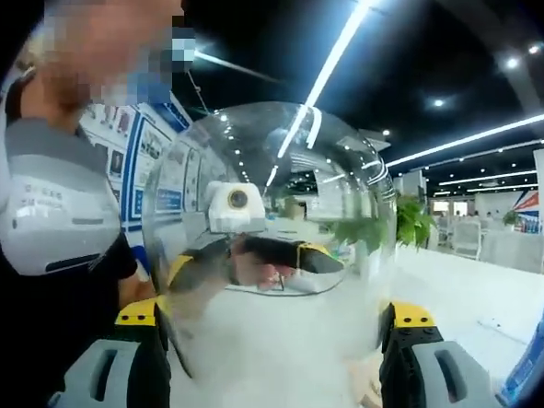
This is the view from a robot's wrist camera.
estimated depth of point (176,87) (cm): 229.4
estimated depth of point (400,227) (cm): 46.6
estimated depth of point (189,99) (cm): 280.5
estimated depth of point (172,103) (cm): 225.8
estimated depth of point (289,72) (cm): 227.9
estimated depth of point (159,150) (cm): 211.5
